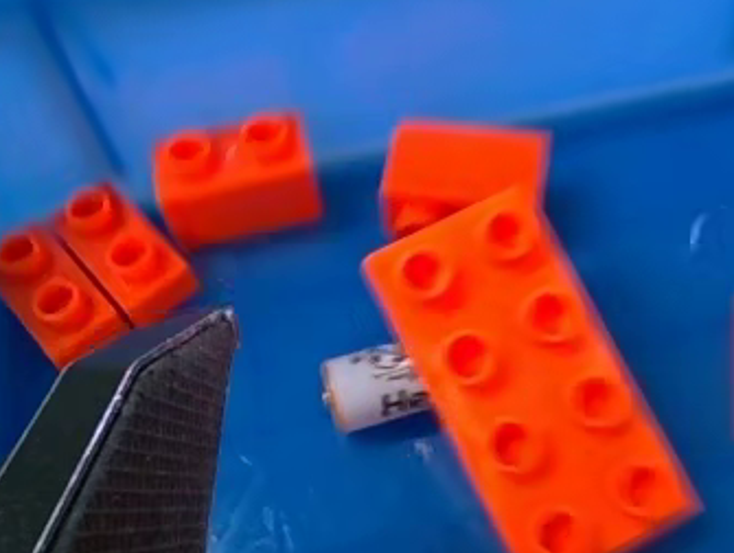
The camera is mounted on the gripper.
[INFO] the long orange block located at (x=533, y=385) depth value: 14.9 centimetres
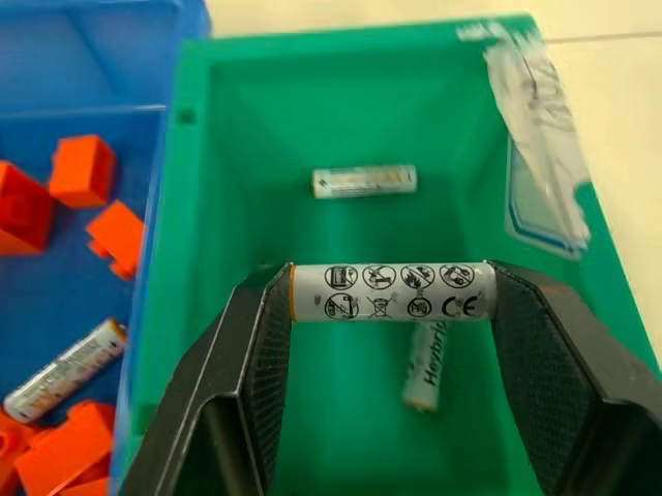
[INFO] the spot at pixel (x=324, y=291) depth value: 9.7 centimetres
